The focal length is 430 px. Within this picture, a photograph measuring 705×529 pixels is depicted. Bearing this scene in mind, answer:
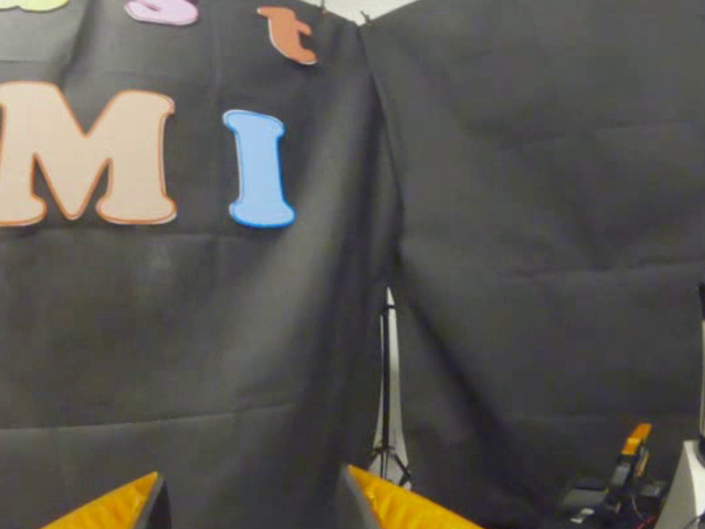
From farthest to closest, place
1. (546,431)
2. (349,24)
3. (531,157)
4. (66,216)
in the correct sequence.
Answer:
(349,24)
(531,157)
(546,431)
(66,216)

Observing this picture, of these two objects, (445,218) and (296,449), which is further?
(445,218)

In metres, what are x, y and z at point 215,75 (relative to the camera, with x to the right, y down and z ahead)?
(-0.293, -0.528, 0.896)

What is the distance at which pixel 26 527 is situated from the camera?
407 mm

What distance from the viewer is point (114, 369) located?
595 millimetres

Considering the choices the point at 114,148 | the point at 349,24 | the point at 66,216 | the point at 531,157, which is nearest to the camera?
the point at 66,216

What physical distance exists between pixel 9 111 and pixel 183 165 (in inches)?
14.56

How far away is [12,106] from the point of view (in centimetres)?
55.2

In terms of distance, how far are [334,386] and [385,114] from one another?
89.6 cm

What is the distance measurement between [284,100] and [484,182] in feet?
1.803

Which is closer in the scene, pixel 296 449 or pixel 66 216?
pixel 66 216

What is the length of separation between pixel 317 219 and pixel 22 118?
2.129ft

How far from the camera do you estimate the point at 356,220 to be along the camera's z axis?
1005 millimetres

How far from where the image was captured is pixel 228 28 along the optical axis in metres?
0.978

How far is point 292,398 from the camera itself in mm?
763

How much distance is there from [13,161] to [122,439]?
58.2 cm

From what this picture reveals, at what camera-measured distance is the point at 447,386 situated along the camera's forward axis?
0.986 metres

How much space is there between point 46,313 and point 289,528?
67.9 centimetres

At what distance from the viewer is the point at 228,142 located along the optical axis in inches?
33.87

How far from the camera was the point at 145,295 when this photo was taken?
0.663m

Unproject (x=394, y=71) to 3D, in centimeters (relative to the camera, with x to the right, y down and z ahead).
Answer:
(16.7, -70.2, 124.4)

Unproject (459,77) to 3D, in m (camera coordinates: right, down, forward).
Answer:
(0.341, -0.621, 1.123)

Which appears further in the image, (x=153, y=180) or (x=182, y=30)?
(x=182, y=30)
